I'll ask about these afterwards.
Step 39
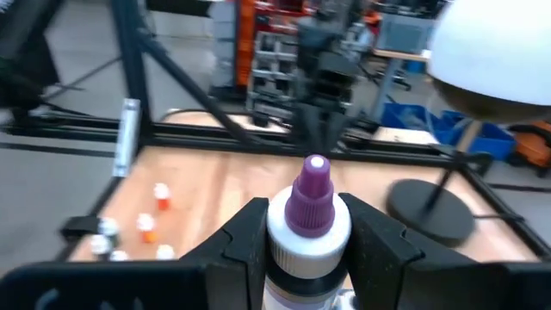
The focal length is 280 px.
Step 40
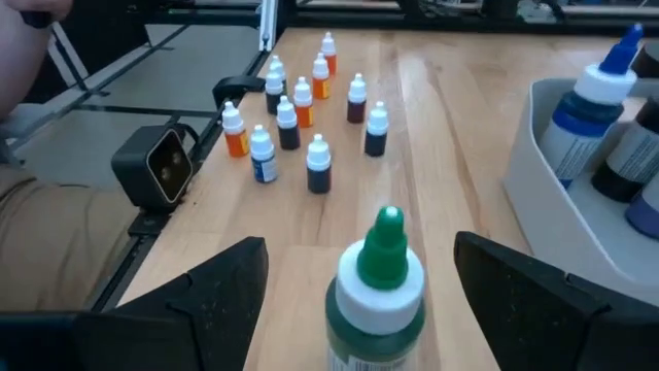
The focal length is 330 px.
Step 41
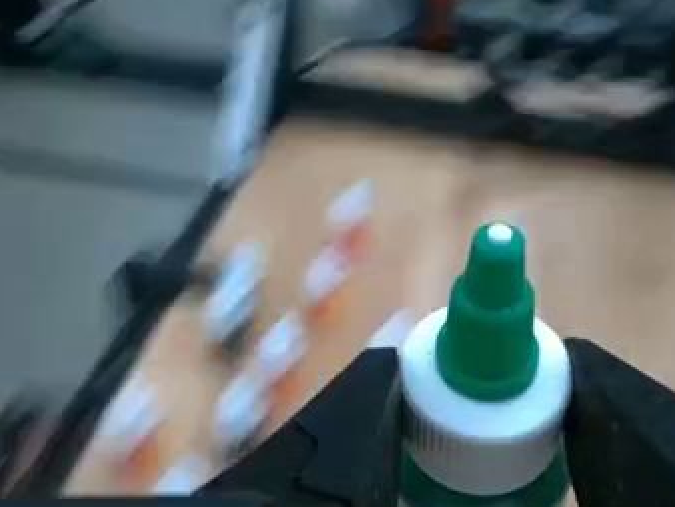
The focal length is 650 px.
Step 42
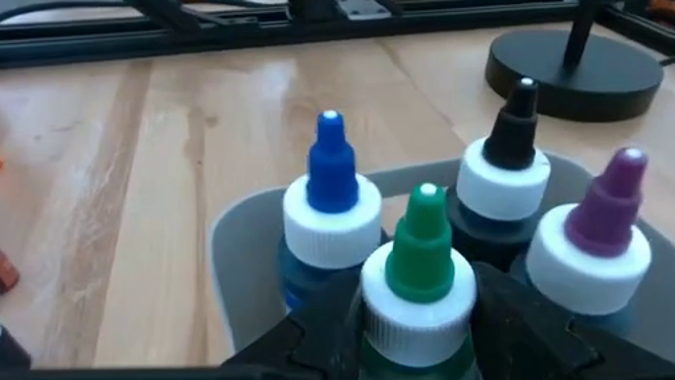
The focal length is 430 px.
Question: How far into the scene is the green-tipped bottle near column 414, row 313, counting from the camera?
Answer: approx. 8.7 centimeters

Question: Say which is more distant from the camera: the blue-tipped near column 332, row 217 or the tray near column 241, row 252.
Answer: the tray

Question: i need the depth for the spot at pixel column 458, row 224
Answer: approx. 13.5 centimeters

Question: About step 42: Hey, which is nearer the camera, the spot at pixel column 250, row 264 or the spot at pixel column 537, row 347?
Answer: the spot at pixel column 537, row 347

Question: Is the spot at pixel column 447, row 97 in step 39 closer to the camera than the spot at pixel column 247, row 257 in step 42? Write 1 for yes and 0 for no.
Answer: 0

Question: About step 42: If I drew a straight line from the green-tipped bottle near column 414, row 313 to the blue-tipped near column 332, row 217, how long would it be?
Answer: approx. 3.6 centimeters

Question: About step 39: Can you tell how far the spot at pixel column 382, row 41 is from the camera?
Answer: approx. 201.5 centimeters

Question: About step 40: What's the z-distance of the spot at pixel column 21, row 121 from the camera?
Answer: approx. 58.4 centimeters

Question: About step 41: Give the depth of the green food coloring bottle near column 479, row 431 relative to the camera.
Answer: approx. 8.7 centimeters

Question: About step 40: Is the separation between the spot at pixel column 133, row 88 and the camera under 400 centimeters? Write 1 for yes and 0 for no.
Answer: 1

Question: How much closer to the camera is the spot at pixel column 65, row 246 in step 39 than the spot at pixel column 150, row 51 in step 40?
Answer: 227.6 centimeters

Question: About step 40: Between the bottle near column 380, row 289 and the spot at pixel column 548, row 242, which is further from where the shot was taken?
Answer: the spot at pixel column 548, row 242

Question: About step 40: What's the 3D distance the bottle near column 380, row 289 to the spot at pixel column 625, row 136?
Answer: approx. 24.8 centimeters

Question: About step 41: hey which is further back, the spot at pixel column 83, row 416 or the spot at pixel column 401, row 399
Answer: the spot at pixel column 83, row 416

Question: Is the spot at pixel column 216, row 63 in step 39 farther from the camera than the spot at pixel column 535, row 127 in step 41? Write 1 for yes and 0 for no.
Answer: 1

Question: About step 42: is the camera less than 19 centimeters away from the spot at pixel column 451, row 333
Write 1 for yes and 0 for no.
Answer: 1

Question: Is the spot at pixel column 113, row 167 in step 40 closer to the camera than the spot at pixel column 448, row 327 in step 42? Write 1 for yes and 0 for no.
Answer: 0

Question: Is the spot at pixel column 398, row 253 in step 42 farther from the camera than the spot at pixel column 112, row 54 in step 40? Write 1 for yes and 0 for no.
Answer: 0

